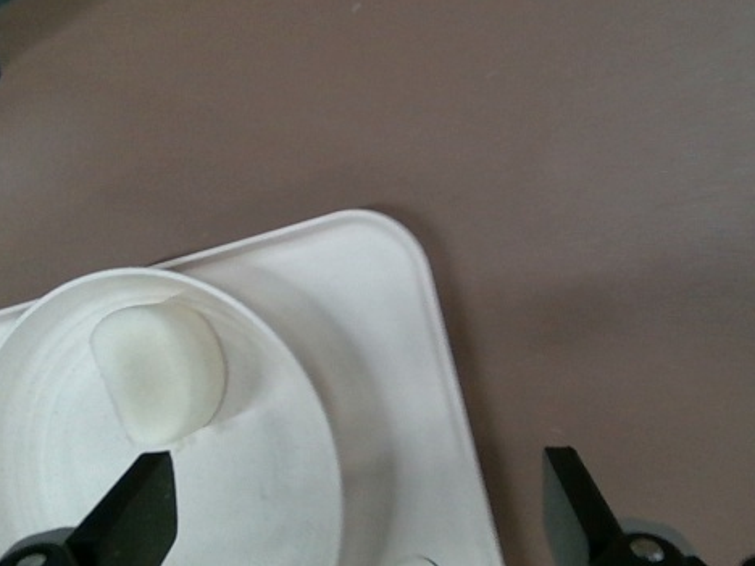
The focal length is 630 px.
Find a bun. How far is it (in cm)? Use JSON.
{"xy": [157, 370], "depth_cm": 27.9}
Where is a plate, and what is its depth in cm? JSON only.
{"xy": [34, 434], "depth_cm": 32.9}
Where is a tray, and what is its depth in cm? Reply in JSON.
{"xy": [413, 303], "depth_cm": 27.9}
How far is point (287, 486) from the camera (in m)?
0.292
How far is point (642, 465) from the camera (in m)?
0.258
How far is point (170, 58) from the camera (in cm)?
31.9
